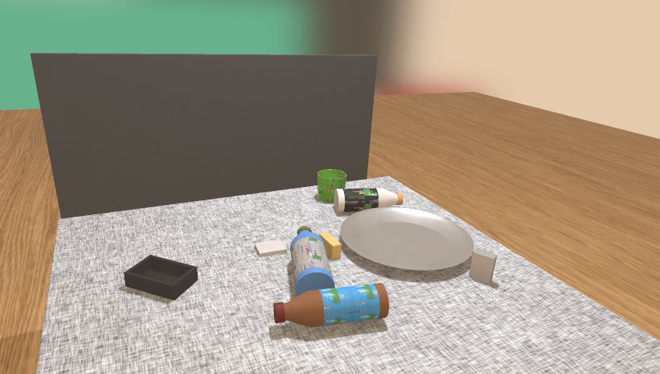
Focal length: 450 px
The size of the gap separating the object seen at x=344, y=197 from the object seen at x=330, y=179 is 15 millimetres.
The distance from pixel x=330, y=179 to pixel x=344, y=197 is 72 millimetres.
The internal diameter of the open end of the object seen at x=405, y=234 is 276 millimetres.
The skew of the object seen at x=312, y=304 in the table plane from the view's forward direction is 74°.
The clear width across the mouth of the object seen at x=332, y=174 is 71 millimetres.
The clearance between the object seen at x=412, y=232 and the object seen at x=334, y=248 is 15 millimetres.
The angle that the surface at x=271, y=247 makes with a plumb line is 88°.
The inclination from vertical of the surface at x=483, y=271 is 0°.
